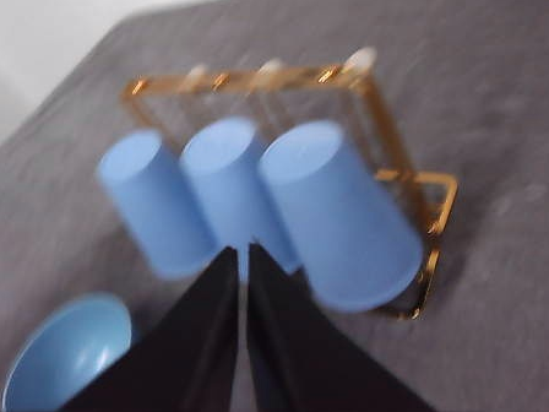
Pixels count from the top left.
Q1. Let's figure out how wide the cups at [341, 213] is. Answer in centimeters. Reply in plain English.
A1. The true width of the cups at [341, 213] is 7.0 centimeters.

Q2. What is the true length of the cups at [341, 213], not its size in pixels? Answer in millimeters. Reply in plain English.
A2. The estimated length of the cups at [341, 213] is 125 millimeters.

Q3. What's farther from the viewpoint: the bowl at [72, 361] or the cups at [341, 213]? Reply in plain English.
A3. In this photo, of the bowl at [72, 361] and the cups at [341, 213], the more distant one is the bowl.

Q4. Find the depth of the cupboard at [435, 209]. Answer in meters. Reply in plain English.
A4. The cupboard at [435, 209] lies at roughly 0.440 meters from the camera.

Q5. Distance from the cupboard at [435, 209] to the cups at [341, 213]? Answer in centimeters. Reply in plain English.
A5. The 3D distance between the cups at [341, 213] and the cupboard at [435, 209] comes to 14.5 centimeters.

